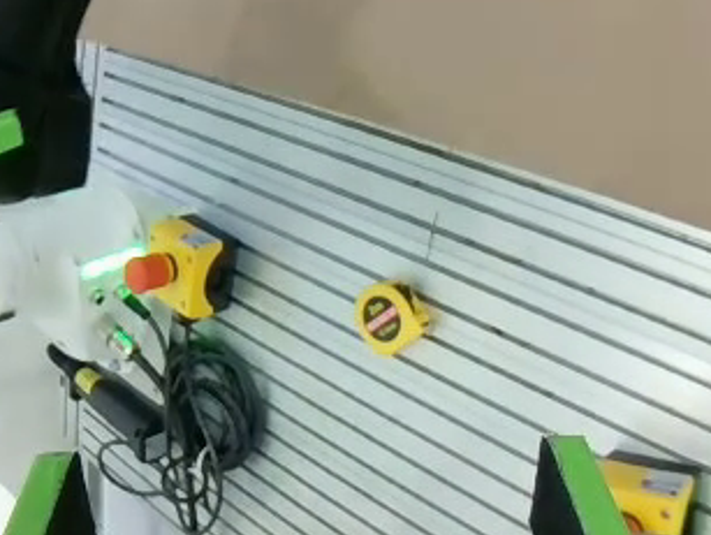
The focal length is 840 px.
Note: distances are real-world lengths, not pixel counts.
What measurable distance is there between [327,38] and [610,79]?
19.3 cm

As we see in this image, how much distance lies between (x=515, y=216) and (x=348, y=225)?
16.6cm

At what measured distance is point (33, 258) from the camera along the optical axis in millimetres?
805

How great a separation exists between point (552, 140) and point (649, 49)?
0.245 feet

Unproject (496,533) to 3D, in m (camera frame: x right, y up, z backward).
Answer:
(0.123, -0.229, -0.693)

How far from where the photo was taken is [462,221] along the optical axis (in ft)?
2.15

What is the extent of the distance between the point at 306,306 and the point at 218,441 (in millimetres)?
194

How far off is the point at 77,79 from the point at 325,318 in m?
0.39

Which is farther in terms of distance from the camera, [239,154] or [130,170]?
[130,170]

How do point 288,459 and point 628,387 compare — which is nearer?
point 628,387

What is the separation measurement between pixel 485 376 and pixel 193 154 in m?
0.38

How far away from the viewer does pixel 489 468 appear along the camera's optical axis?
685mm

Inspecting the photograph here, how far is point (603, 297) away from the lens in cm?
59.1

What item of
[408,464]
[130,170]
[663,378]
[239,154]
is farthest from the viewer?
[130,170]

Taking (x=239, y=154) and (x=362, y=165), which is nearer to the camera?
(x=362, y=165)

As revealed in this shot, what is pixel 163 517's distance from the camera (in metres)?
1.01

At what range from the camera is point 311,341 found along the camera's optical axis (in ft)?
2.58

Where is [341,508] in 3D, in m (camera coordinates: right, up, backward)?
(-0.012, -0.237, -0.805)

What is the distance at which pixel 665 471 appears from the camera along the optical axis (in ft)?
1.83

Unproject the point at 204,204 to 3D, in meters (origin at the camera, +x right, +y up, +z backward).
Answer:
(-0.153, 0.063, -0.846)

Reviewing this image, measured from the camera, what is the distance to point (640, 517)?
0.53 m

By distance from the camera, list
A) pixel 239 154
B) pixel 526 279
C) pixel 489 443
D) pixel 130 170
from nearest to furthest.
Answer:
pixel 526 279 < pixel 489 443 < pixel 239 154 < pixel 130 170

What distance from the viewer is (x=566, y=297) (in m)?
0.61
